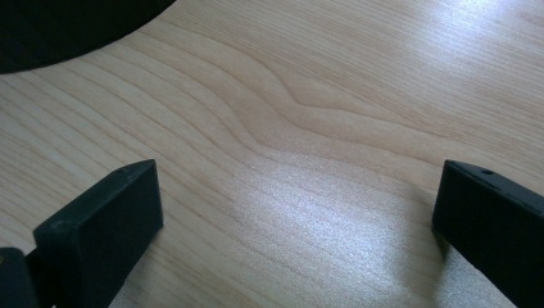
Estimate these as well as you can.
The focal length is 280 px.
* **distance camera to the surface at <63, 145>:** 111 mm
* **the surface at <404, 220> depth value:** 97 mm
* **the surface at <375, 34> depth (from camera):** 136 mm
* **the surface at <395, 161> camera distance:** 106 mm
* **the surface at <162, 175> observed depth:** 105 mm
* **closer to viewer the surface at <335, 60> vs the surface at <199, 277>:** the surface at <199, 277>
